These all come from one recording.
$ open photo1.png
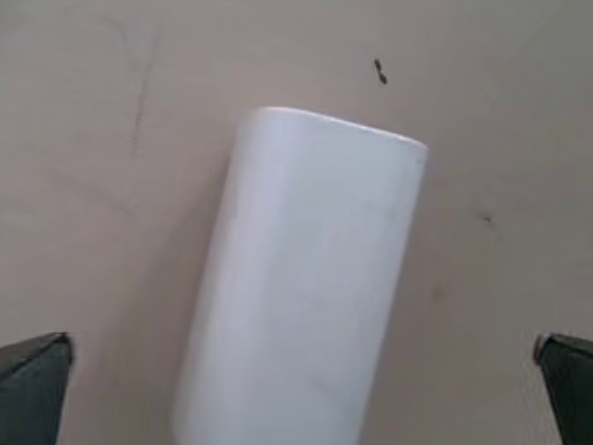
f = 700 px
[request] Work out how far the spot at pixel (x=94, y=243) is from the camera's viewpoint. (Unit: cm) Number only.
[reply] 11.9
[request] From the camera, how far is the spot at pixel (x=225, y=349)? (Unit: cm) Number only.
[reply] 11.4
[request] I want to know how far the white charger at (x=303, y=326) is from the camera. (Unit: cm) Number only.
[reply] 11.1
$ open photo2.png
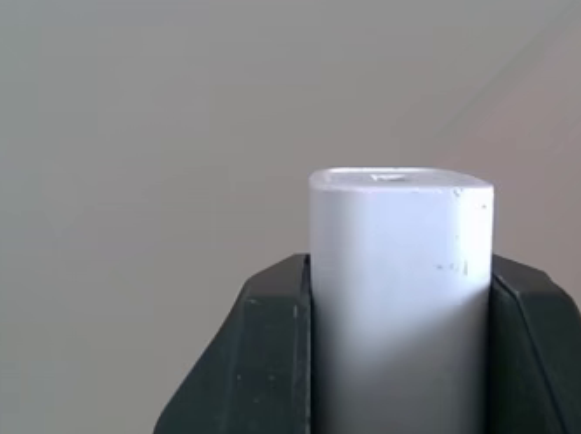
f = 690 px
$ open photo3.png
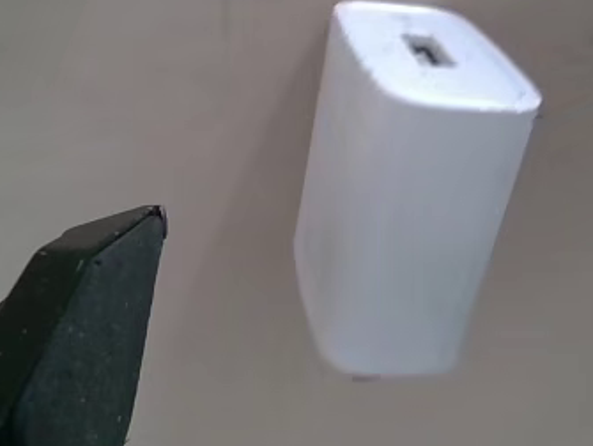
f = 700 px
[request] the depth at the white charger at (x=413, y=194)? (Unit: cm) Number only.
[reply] 9.9
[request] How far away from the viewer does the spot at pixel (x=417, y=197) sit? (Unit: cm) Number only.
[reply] 10.0
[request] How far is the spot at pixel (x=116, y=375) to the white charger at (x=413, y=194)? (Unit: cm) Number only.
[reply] 4.6
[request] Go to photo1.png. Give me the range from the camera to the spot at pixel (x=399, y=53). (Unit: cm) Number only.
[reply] 13.5
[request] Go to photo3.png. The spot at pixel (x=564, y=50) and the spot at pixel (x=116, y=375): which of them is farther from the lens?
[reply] spot at pixel (x=564, y=50)
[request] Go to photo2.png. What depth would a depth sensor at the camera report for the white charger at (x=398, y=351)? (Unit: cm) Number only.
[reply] 7.7
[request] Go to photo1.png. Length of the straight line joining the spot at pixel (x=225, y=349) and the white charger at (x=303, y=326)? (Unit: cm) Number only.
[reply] 1.4
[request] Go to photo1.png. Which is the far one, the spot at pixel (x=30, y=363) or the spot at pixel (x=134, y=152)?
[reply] spot at pixel (x=134, y=152)
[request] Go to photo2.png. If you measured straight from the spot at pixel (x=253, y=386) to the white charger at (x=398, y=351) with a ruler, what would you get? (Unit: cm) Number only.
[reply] 2.0
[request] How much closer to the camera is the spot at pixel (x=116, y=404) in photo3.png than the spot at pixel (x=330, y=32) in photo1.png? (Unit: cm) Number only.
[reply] 4.5
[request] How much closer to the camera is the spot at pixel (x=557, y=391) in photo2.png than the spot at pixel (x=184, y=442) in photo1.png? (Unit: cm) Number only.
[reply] 5.3
